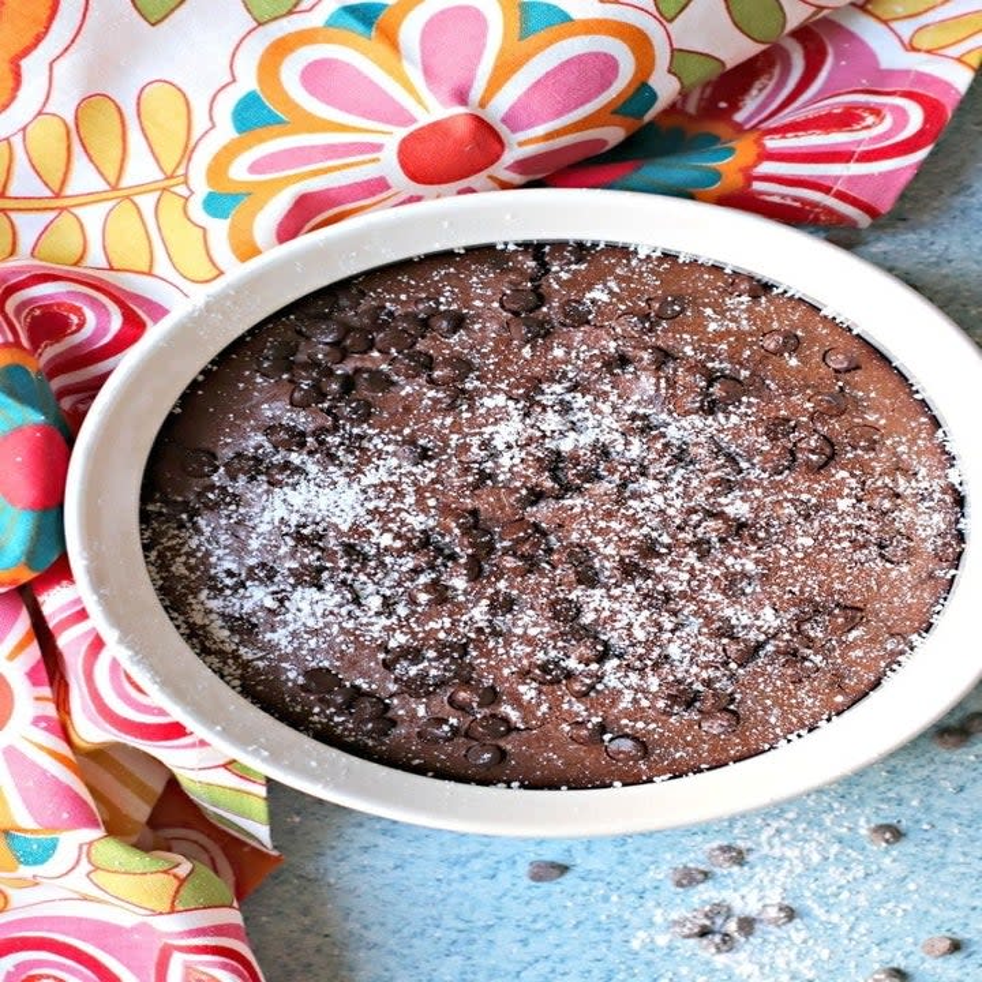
Does the baked chocolate dessert at (551, 516) have a width larger than 7 centimetres? (Y/N)
Answer:
Y
Length of the baked chocolate dessert at (551, 516) (cm)?
Answer:
22.0 centimetres
